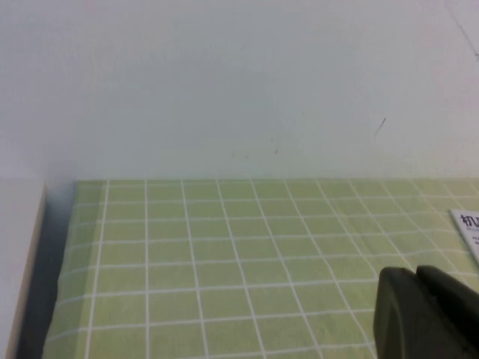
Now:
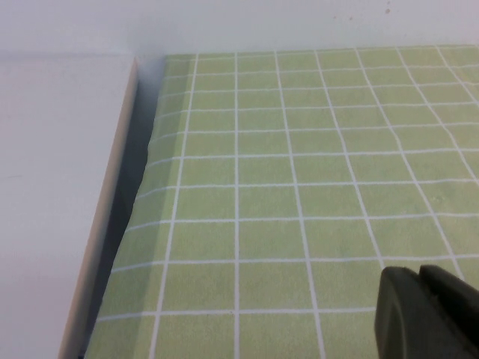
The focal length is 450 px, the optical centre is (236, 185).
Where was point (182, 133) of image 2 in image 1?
[94, 267]
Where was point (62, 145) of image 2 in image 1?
out of view
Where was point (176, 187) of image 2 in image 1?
[88, 328]
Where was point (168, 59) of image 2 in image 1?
[79, 184]
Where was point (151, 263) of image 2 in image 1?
out of view
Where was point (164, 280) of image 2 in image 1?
out of view
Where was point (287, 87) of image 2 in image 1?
[193, 216]
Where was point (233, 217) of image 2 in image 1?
out of view
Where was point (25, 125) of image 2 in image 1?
out of view
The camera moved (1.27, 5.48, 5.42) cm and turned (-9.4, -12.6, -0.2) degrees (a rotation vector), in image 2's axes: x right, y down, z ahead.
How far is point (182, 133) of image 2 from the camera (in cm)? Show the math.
Match in image 1: (94, 267)
Lens distortion: small
Without the rotation = (94, 267) rotated by (9.4, 12.6, 0.2) degrees = (199, 190)
Parallax in y = 190 − 133 = 57 px
Pixels from centre = 190 − 185 = 5 px
Depth = (focal length × move down − pixels from centre × move ahead) / parallax = (450 × 5.48 − 5 × 5.42) / 57 = (2466 − 27.1) / 57 = 2438.9 / 57 = 42.8 cm
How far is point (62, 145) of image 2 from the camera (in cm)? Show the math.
Match in image 1: out of view, so can't triangulate
Depth ≈ 43.1 cm
